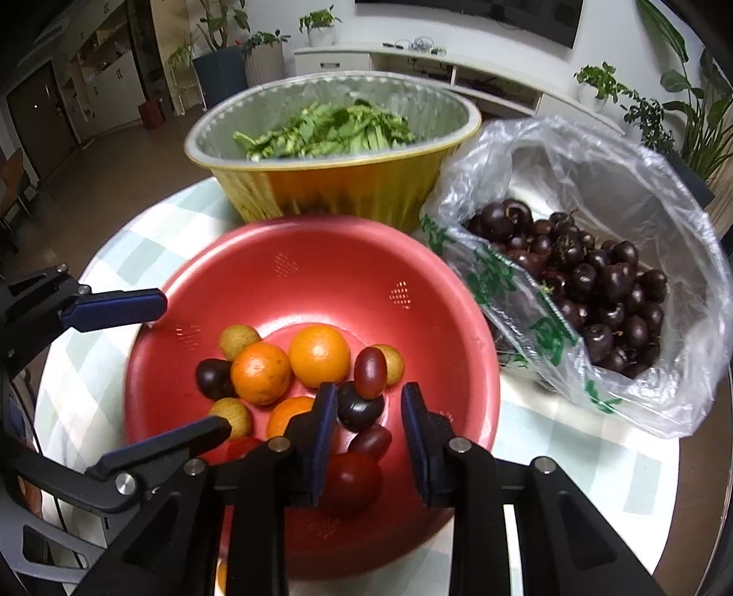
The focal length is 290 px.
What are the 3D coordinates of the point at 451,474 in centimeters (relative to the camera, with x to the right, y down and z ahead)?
(2.5, 5.0, 6.9)

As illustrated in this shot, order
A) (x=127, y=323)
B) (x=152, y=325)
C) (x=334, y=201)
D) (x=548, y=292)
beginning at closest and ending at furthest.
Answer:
1. (x=127, y=323)
2. (x=152, y=325)
3. (x=334, y=201)
4. (x=548, y=292)

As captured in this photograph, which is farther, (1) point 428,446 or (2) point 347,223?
(2) point 347,223

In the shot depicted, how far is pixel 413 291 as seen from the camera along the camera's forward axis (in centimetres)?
16.3

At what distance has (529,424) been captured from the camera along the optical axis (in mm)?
157

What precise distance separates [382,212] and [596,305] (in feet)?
0.589

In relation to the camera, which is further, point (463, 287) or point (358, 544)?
point (463, 287)

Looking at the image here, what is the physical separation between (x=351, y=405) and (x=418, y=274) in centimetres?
8.0

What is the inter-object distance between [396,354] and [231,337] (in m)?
0.102

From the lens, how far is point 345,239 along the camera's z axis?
17.2 centimetres

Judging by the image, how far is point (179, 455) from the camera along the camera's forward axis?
72 mm

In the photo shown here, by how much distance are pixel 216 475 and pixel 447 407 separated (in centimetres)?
11.0

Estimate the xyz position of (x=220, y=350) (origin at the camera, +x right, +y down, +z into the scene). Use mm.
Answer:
(-98, 34, 174)

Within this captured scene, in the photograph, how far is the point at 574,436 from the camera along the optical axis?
0.149 m

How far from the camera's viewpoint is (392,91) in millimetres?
269

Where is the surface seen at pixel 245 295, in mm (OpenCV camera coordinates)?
(-81, -2, 181)

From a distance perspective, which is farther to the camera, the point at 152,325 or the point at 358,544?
the point at 152,325

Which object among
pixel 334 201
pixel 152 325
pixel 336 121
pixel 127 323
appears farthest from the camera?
pixel 336 121

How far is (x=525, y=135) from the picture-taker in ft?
0.509

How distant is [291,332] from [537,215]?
0.255 m

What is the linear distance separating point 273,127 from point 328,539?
1.225ft

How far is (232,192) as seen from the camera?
0.198 m

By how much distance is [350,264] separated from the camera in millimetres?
180
